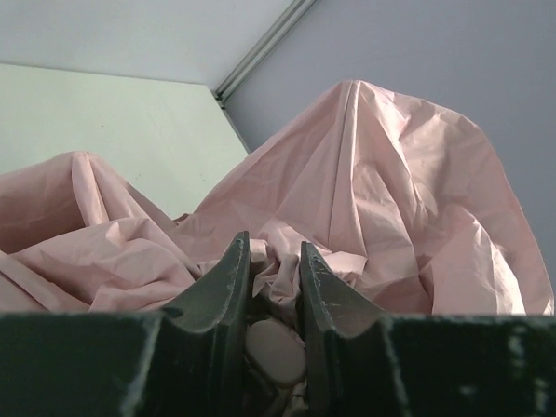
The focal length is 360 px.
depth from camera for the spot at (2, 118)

It's 49.6 cm away.

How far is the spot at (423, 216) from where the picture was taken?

Estimated at 24.5 cm.

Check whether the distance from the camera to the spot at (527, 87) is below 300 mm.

No.

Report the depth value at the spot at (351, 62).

Approximately 77.3 cm.

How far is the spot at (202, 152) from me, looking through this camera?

Depth: 75.5 cm.

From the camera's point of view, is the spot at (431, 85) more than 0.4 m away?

Yes.

